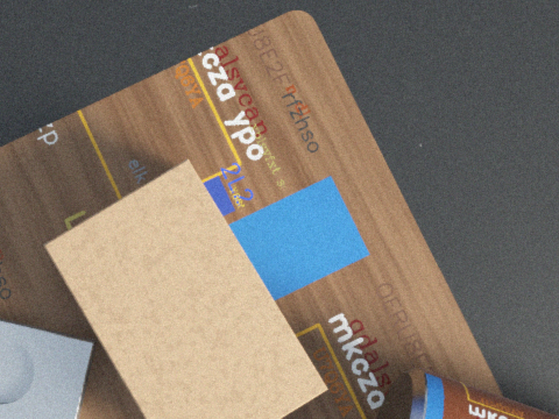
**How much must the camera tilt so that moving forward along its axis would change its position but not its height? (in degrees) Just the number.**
83

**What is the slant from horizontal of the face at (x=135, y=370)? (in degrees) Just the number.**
0

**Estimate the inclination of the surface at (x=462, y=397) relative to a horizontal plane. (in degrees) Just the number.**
57

